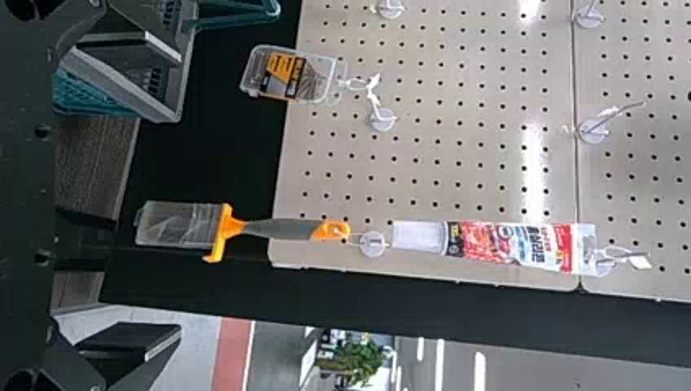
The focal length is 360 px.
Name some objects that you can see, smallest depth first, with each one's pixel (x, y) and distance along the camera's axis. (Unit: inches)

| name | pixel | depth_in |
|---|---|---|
| silicone sealant tube | [556, 248] | 14.4 |
| clear plastic box | [162, 224] | 15.9 |
| orange gray scraper | [158, 224] | 15.9 |
| clear plastic box | [276, 72] | 16.5 |
| white pegboard hook | [605, 259] | 17.3 |
| white pegboard hook | [370, 243] | 18.3 |
| white pegboard hook | [592, 131] | 18.8 |
| white pegboard hook | [383, 119] | 19.6 |
| white pegboard hook | [589, 17] | 19.8 |

